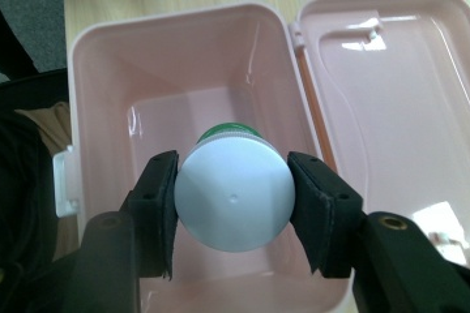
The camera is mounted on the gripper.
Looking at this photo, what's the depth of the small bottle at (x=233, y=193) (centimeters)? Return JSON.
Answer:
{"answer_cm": 8.9}
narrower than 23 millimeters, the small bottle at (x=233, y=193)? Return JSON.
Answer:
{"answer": false}
